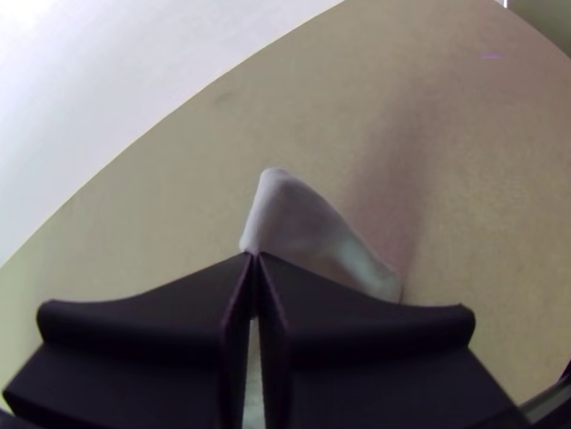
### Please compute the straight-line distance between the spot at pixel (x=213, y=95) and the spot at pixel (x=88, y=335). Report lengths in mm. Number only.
335

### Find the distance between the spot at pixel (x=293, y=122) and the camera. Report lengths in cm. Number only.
26.7

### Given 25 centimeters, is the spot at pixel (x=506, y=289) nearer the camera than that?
yes

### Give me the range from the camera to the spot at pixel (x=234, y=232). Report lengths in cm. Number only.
25.5

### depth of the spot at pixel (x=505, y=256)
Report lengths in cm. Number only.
16.2

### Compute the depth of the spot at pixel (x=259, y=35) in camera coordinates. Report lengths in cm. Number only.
34.1

